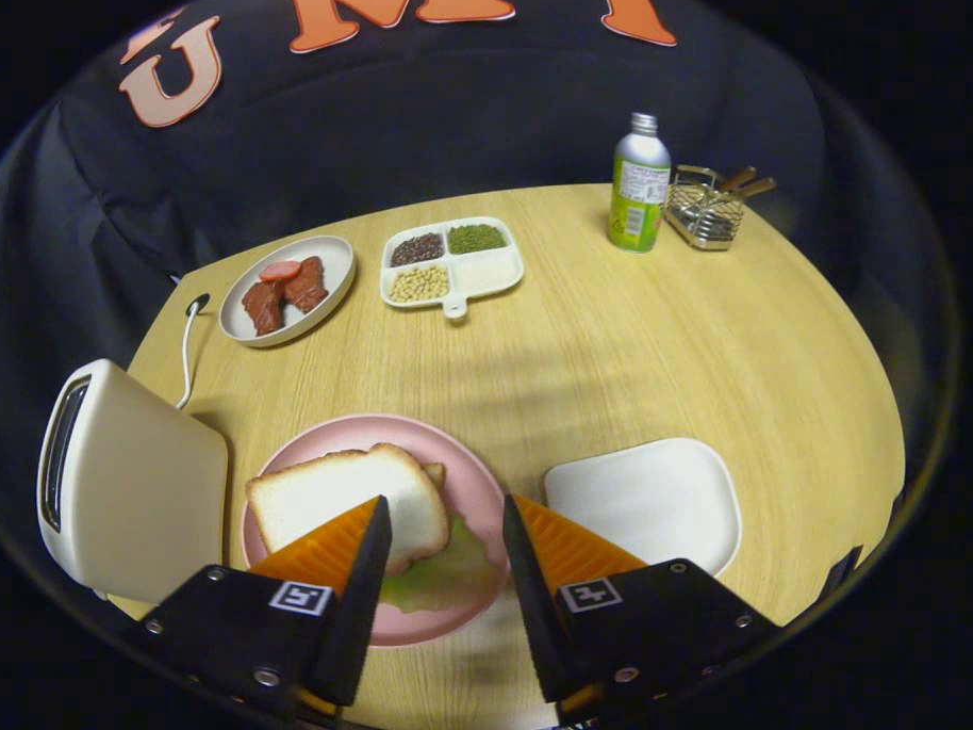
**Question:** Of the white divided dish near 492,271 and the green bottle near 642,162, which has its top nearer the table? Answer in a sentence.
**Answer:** It's the white divided dish.

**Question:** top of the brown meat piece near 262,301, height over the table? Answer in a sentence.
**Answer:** It reaches 3.9 centimetres.

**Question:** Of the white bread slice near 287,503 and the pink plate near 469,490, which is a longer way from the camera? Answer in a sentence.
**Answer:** The pink plate is farther.

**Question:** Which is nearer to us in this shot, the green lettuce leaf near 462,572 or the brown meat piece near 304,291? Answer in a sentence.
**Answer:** It looks like the green lettuce leaf is nearer.

